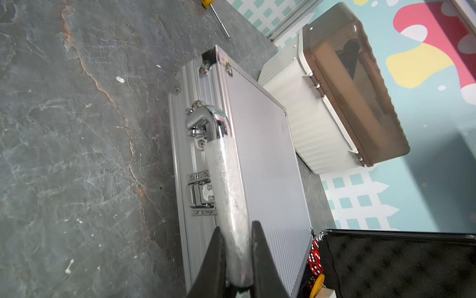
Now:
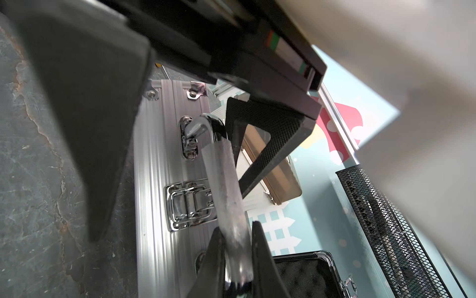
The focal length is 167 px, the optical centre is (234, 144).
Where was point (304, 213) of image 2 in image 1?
[404, 177]
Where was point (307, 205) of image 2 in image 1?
[411, 167]
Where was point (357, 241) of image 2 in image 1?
out of view
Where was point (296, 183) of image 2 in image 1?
[401, 138]
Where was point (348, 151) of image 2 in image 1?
out of view
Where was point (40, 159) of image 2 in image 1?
[105, 118]
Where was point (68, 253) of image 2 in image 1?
[149, 218]
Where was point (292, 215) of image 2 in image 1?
[384, 179]
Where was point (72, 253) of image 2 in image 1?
[153, 218]
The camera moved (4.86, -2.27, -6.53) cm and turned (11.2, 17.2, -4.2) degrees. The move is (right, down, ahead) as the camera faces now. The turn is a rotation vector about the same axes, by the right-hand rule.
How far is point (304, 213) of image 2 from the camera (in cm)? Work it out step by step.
Same point in image 1: (404, 177)
Lens distortion: small, but non-square pixels can throw off triangulation
Estimated depth: about 60.3 cm
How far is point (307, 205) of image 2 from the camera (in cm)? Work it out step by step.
Same point in image 1: (411, 167)
Lens distortion: small
With the camera's turn undone = (411, 167) rotated by (-11.2, -17.2, 4.2) degrees = (331, 202)
Disparity in x = 331 - 307 = 24 px
Pixels from centre = 331 - 234 = 97 px
Depth = (focal length * move right - pixels from centre * move ahead) / disparity = (167 * 4.86 - 97 * (-6.53)) / 24 = (811.62 - (-633.41)) / 24 = 1445.03 / 24 = 60.2 cm
